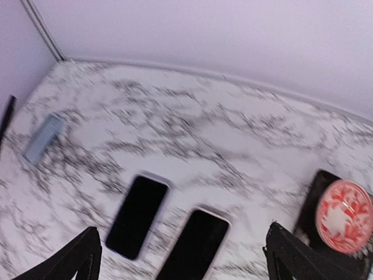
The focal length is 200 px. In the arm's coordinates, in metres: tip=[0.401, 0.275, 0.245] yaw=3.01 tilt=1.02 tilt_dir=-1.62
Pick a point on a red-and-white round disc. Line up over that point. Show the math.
Red-and-white round disc: at (343, 214)
Going straight down, the gripper lands at: (202, 247)
Gap right in the image ~ 0.251 m
Gap up in the image ~ 0.015 m
Image right, in the arm's axes = (cos(yaw), sin(yaw)) = (cos(3.01), sin(3.01)) = (-0.991, 0.131)
Image up, in the arm's axes = (-sin(yaw), cos(yaw)) = (-0.131, -0.991)
Move = gap right * image right + gap up * image up = 0.251 * (-0.991, 0.131) + 0.015 * (-0.131, -0.991) = (-0.251, 0.018) m
New position = tip + move = (0.401, 0.275) + (-0.251, 0.018) = (0.150, 0.293) m
Length of the move = sqrt((-0.251)**2 + 0.018**2) = 0.252 m
Lined up to begin with (within 0.02 m)? 0.252 >= 0.02, so no
